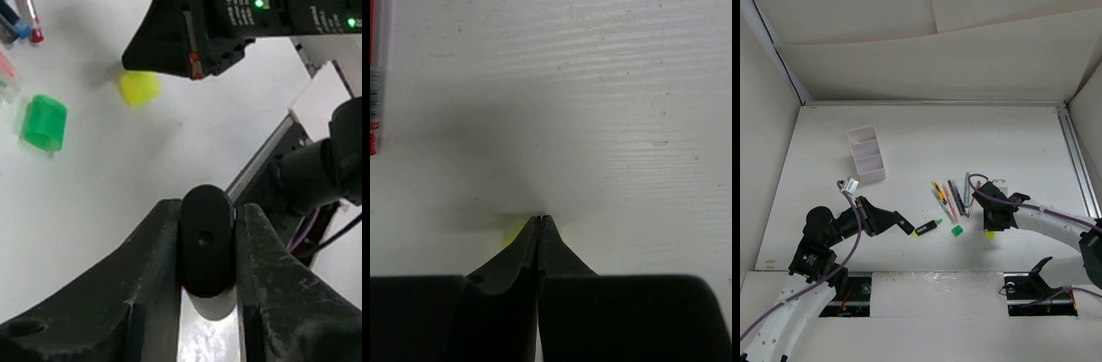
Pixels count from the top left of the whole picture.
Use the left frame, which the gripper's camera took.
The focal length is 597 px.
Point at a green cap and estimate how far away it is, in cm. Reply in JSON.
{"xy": [43, 121], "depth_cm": 38.3}
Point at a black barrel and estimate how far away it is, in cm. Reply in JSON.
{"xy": [205, 231], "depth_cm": 12.9}
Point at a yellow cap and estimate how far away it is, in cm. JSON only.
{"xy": [140, 87], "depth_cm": 48.1}
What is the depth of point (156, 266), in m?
0.101
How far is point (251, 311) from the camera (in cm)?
8.2
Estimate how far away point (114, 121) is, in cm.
45.6
